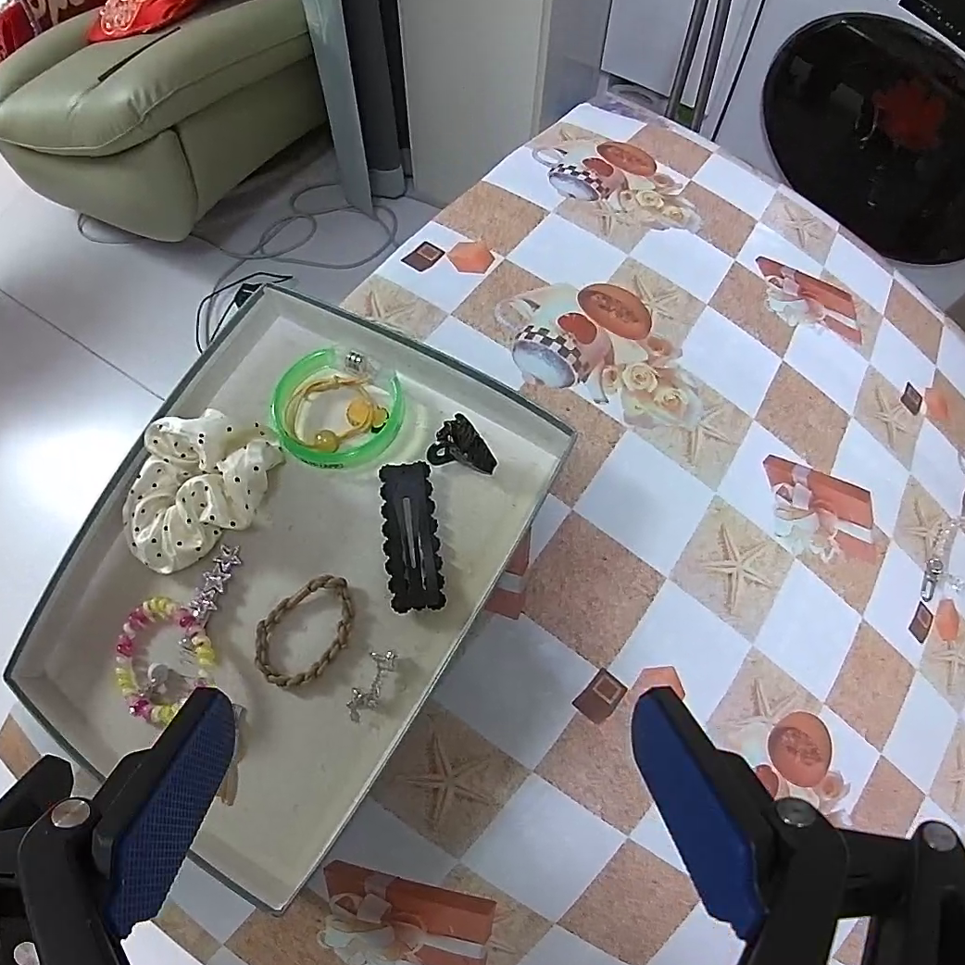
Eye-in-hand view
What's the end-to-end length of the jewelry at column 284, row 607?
65 millimetres

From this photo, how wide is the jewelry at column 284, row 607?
43 millimetres

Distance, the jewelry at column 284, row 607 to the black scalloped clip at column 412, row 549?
76 millimetres

